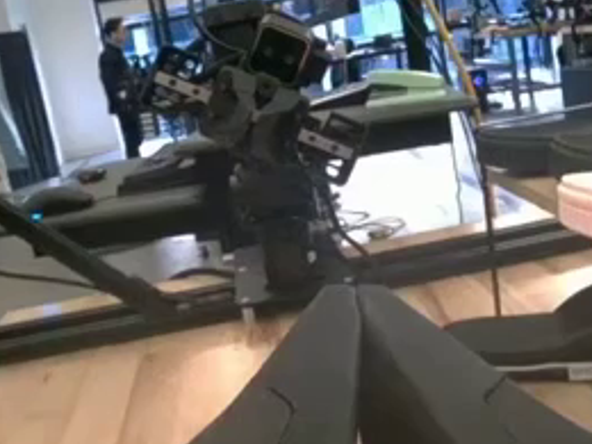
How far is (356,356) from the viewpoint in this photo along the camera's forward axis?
82 millimetres

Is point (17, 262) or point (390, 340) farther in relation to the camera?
point (17, 262)

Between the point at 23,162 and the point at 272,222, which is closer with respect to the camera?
the point at 272,222

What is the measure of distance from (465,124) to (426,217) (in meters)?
0.171

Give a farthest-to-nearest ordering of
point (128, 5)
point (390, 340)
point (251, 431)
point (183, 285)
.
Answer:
point (128, 5) → point (183, 285) → point (390, 340) → point (251, 431)

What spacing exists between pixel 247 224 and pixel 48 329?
24.7cm

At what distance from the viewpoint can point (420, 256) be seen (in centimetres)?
83.1

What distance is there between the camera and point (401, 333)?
0.290 ft

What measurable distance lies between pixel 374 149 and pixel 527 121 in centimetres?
52.3

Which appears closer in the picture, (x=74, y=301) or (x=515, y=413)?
(x=515, y=413)

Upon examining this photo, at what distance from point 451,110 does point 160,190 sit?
0.455m

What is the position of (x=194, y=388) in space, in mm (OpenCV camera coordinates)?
(-86, 141, 638)

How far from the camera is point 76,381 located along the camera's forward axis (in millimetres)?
695

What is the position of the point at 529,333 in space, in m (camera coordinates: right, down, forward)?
(0.182, 0.086, 0.580)

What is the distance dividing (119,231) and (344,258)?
1.357ft

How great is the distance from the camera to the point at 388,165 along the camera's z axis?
1.115 metres

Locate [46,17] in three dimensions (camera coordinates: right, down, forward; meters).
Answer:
(-1.554, -1.280, 4.533)

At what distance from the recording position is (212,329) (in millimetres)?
773

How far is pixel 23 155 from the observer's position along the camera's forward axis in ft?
14.975

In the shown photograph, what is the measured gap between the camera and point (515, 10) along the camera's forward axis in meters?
4.658

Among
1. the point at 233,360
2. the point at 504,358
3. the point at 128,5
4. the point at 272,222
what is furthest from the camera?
the point at 128,5

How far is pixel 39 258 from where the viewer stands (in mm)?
867

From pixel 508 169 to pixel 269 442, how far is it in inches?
19.77
